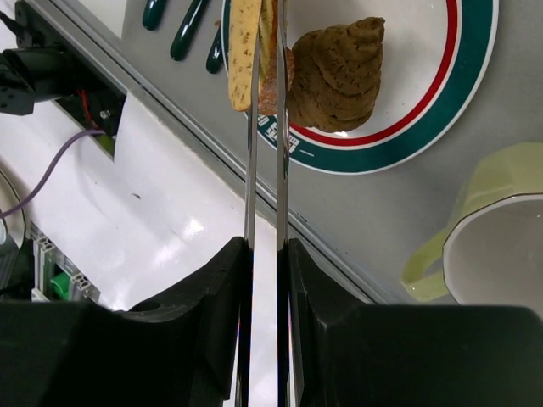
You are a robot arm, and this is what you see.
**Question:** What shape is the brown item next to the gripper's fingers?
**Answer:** It is a swirled mound that narrows towards one end.

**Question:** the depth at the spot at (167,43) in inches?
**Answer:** 13.2 in.

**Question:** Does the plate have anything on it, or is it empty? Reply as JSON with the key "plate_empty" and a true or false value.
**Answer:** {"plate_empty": false}

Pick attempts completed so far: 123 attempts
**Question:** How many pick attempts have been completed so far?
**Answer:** So far, 123 attempts have been completed.

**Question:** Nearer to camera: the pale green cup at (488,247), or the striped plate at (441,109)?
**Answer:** The pale green cup.

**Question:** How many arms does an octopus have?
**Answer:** An octopus has eight arms.

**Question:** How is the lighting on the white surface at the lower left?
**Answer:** Bright, with some glare

